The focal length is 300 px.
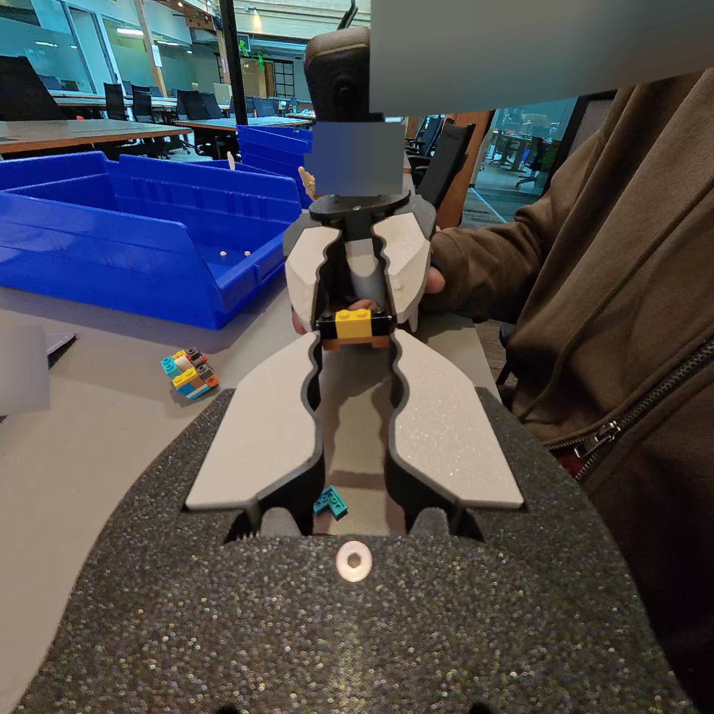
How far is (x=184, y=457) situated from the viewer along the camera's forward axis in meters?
0.07

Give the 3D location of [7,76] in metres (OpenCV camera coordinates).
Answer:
(-2.320, -1.863, 1.991)

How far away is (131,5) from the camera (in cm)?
490.5

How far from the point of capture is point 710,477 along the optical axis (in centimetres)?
13.7

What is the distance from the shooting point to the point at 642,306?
0.18 m

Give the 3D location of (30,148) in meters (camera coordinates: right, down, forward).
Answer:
(-1.592, -1.015, 1.462)

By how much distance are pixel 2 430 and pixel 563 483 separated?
301 mm

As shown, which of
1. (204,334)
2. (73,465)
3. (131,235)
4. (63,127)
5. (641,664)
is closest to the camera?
(641,664)

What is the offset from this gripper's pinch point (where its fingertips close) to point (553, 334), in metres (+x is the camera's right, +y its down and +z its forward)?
(0.164, -0.010, 0.103)

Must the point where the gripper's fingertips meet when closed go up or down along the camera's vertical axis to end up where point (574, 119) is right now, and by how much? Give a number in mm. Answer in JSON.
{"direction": "up", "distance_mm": 552}

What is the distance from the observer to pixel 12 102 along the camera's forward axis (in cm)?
200.9

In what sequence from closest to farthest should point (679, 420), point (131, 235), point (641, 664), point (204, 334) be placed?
point (641, 664), point (679, 420), point (131, 235), point (204, 334)

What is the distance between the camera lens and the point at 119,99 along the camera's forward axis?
12.547ft

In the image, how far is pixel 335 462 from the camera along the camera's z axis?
194mm

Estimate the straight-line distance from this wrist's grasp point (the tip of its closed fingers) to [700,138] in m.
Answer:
0.22

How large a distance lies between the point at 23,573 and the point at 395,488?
18.8 centimetres

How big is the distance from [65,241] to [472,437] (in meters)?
0.35

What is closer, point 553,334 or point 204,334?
point 553,334

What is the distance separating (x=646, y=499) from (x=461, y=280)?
8.67 inches

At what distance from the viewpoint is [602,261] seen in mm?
209

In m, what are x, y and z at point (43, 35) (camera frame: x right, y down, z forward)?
(-4.585, -4.704, 4.383)

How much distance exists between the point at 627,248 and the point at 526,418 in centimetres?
14.7

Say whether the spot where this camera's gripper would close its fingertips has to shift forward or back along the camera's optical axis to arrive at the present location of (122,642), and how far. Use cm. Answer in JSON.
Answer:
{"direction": "back", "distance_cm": 10.3}

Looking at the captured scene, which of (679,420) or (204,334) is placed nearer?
(679,420)

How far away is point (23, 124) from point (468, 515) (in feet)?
10.46

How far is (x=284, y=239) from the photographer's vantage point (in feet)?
0.64

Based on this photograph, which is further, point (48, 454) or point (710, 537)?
point (48, 454)
